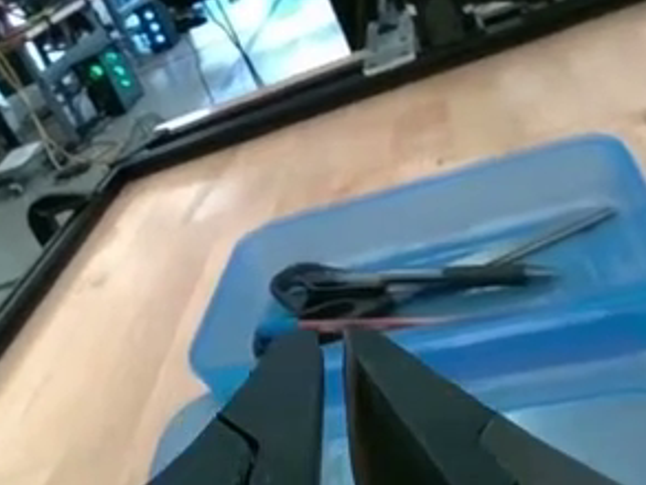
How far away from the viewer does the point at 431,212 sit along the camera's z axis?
413 millimetres

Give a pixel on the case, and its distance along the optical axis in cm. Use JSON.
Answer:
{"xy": [603, 239], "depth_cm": 36.7}

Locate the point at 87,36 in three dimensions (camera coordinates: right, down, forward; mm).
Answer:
(-1457, -1270, 4246)

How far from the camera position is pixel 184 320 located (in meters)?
0.46

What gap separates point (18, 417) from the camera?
43.3 cm

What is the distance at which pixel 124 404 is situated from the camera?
40.2cm

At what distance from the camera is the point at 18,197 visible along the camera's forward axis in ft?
12.98

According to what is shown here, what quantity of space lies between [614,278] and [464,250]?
8.4cm

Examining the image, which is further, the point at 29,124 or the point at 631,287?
the point at 29,124

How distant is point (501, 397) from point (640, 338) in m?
0.06

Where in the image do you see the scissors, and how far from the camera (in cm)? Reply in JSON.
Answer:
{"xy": [428, 278], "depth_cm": 37.5}

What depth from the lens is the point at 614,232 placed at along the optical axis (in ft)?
1.20

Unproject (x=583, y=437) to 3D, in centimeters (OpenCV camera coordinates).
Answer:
(9.4, 7.1, 27.2)

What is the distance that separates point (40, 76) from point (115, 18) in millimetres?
690

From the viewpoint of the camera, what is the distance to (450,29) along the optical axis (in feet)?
2.19

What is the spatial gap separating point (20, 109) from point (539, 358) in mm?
4301

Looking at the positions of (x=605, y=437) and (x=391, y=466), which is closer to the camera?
(x=391, y=466)

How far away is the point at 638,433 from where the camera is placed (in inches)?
10.41

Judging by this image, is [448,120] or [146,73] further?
[146,73]
